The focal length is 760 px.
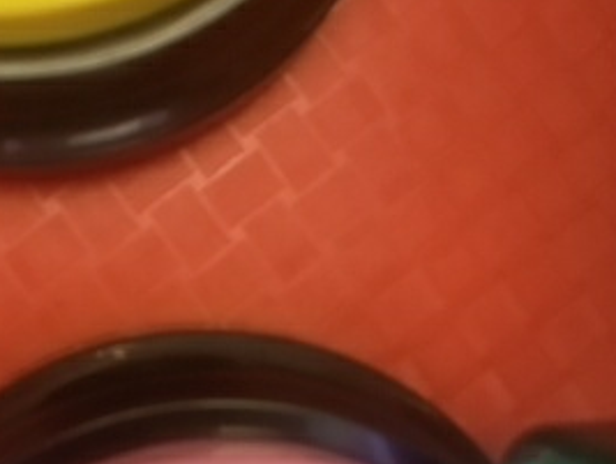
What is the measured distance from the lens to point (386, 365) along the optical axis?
0.10 meters

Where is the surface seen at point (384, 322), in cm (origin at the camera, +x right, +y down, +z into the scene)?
(1.0, 1.2, 10.3)

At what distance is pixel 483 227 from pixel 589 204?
0.64 inches

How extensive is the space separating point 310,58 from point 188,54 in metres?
0.03

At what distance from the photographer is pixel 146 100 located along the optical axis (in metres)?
0.08

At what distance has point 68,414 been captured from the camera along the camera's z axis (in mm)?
78

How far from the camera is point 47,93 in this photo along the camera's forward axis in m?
0.07

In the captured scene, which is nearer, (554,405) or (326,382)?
(326,382)

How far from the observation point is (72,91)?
0.239ft

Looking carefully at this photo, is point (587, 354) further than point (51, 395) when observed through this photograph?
Yes

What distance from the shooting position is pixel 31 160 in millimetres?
83

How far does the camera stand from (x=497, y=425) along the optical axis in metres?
0.11

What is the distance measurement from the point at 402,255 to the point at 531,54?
0.03 m

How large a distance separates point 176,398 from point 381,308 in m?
0.04

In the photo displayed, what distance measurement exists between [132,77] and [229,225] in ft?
0.10

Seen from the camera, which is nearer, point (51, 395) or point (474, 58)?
point (51, 395)

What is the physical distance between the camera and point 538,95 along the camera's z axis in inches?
4.36

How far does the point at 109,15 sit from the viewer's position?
0.07 meters

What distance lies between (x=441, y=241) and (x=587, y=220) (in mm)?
22

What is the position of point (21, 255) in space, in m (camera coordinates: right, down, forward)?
(-0.036, 0.003, 0.093)

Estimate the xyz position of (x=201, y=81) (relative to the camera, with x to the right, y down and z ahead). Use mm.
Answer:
(-11, -16, 83)
